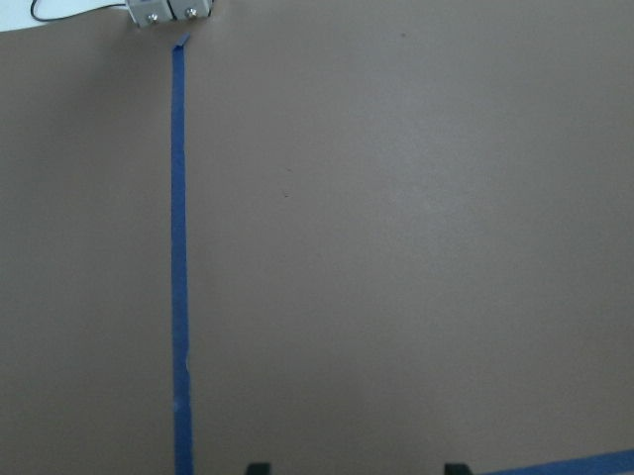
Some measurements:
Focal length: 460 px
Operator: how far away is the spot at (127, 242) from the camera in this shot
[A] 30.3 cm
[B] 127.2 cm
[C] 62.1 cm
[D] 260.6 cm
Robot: A
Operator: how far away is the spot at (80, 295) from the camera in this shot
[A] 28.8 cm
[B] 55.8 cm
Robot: A
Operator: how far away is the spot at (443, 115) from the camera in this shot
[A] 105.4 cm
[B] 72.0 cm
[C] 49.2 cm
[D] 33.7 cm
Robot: D
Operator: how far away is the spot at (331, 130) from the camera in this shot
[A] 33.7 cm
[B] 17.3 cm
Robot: A
